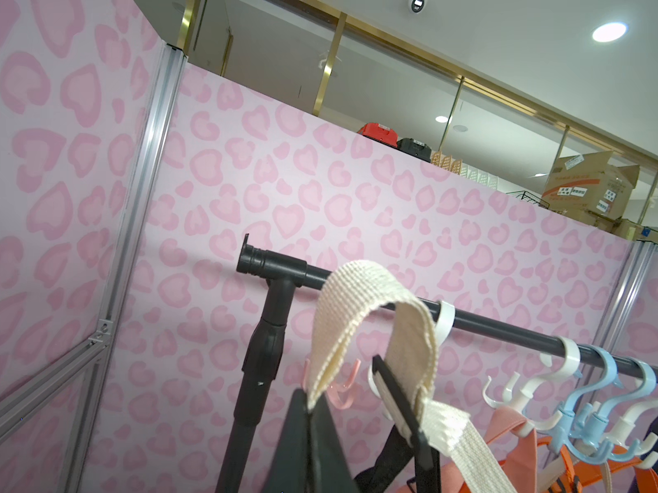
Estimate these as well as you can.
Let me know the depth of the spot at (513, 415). 13.8 inches.
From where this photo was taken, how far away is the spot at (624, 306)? 30.8 inches.
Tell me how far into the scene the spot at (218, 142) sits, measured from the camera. 21.8 inches.
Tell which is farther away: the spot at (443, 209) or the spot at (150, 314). The spot at (443, 209).
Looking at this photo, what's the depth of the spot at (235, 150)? 22.2 inches.
